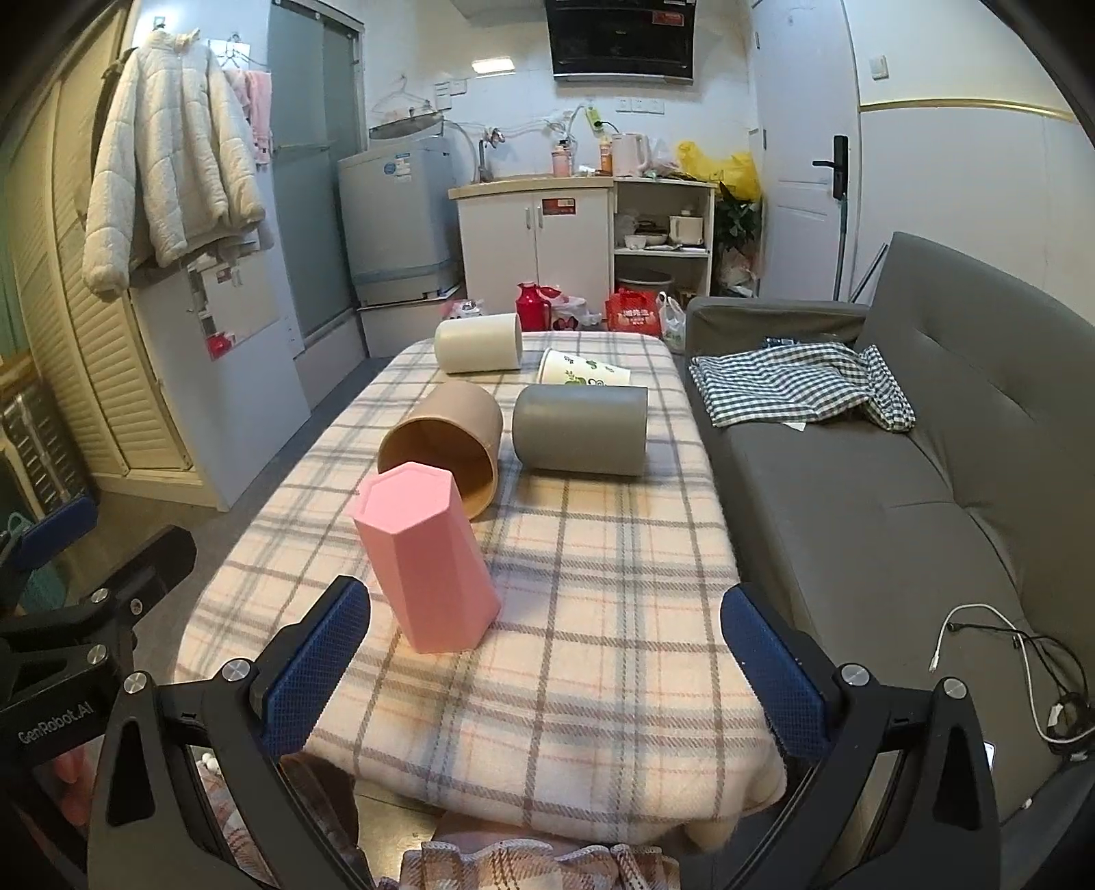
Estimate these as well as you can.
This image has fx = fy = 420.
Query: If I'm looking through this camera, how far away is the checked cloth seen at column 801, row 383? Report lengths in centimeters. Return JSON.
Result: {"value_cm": 80.1}
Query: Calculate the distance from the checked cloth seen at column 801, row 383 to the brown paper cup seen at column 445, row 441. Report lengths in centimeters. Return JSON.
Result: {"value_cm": 79.7}
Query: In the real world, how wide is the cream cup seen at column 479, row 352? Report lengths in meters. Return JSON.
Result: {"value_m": 0.070}
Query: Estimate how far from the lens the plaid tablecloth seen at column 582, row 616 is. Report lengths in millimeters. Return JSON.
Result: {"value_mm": 237}
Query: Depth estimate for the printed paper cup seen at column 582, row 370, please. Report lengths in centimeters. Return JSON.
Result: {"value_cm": 37.6}
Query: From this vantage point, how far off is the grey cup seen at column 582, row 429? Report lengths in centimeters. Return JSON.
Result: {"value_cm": 31.0}
